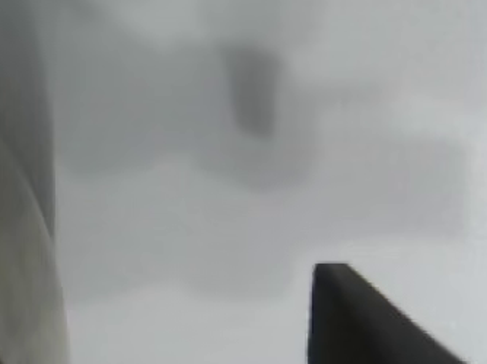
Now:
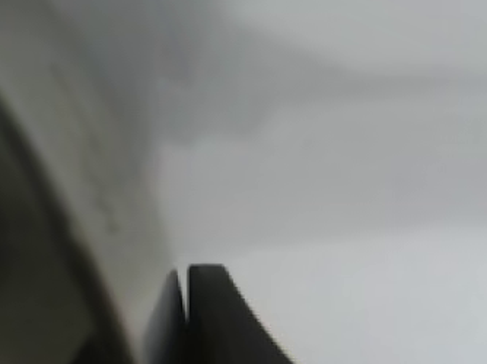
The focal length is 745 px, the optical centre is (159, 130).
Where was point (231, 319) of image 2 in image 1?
on the gripper
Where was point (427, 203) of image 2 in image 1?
[229, 199]
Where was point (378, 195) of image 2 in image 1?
[183, 194]
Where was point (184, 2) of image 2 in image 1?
out of view
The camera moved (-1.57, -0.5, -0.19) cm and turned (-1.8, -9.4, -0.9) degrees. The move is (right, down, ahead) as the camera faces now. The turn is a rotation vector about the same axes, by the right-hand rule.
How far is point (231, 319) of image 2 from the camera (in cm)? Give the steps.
Match in image 1: it moves with the camera, so can't triangulate
Depth by eye: about 9.8 cm
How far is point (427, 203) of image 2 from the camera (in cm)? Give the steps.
Match in image 1: (229, 199)
Lens distortion: small
With the camera's turn undone = (229, 199) rotated by (1.8, 9.4, 0.9) degrees = (354, 179)
Parallax in x = 354 - 427 = -73 px
Pixels from centre = 354 - 159 = 195 px
Depth = (focal length * move right - pixels from centre * move ahead) / parallax = (745 * (-1.57) - 195 * (-0.19)) / (-73) = (-1169.65 - (-37.05)) / (-73) = -1132.6 / (-73) = 15.5 cm
